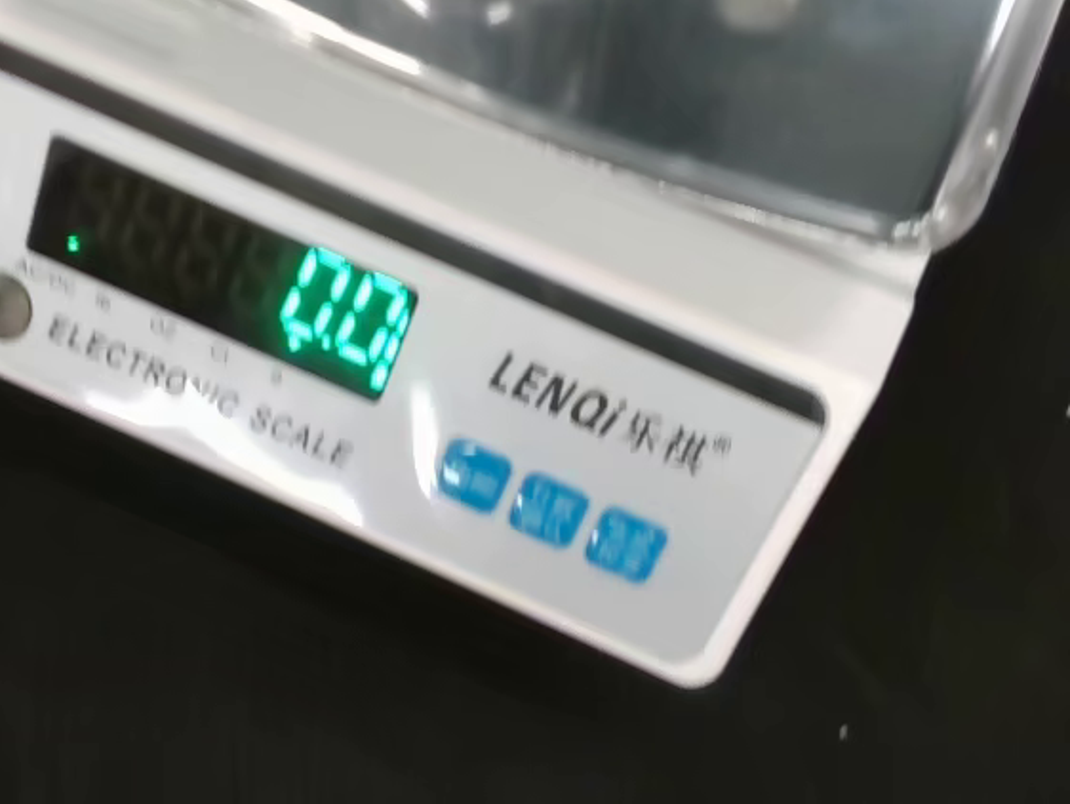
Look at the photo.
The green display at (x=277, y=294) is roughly 2.3 centimetres across.
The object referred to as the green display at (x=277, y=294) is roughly 7.6 centimetres long.
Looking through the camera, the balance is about 21.3 centimetres away.
